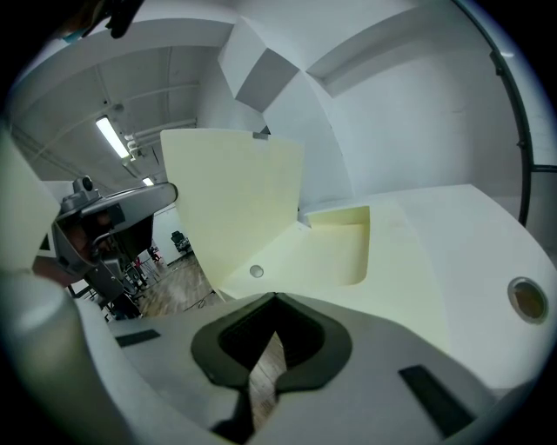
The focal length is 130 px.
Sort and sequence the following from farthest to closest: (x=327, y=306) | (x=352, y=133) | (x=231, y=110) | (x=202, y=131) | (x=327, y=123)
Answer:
(x=231, y=110) > (x=352, y=133) > (x=327, y=123) > (x=202, y=131) > (x=327, y=306)

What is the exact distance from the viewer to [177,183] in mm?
128

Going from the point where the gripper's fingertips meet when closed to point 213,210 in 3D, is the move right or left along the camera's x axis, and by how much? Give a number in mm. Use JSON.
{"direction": "left", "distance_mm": 84}

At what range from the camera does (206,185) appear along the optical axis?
6.20 inches

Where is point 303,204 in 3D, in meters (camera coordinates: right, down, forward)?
(0.170, -0.146, 0.879)

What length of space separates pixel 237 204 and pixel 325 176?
60.1cm

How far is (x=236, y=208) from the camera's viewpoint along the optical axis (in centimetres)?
20.5

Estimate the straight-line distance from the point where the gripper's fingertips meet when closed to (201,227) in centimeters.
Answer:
12.5

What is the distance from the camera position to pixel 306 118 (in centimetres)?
56.4

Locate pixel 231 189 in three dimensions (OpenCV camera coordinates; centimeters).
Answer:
(-7.1, -5.6, 19.0)

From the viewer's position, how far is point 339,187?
626 mm

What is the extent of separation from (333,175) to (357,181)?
0.431 feet

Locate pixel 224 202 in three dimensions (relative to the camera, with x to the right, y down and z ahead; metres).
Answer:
(-0.080, -0.036, 0.184)

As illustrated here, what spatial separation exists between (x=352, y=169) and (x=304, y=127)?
1.127 feet

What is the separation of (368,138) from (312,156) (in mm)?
323

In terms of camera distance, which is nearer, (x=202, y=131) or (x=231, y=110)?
(x=202, y=131)

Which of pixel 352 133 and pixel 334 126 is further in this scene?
pixel 352 133

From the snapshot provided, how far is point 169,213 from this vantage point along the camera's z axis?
3971 millimetres

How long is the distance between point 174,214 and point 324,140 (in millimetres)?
5335

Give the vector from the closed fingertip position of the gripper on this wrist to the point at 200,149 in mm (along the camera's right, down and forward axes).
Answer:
(-91, -150, 31)

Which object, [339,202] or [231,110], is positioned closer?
[339,202]

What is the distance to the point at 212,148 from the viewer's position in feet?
0.488

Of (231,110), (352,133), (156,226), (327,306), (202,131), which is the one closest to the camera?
(327,306)

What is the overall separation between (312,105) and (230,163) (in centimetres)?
64.8

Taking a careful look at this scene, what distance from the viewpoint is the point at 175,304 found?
5.462 ft

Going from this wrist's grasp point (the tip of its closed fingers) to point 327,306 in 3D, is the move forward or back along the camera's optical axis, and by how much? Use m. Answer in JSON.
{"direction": "back", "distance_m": 0.027}

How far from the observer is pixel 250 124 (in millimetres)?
966
